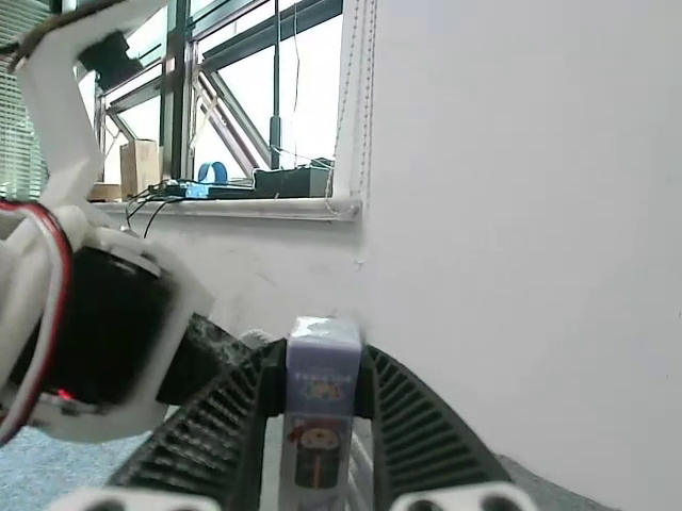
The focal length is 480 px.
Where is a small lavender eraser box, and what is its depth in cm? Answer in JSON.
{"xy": [320, 411], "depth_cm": 11.9}
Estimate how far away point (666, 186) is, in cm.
39.2
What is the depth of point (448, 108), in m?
0.556
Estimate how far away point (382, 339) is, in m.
0.622
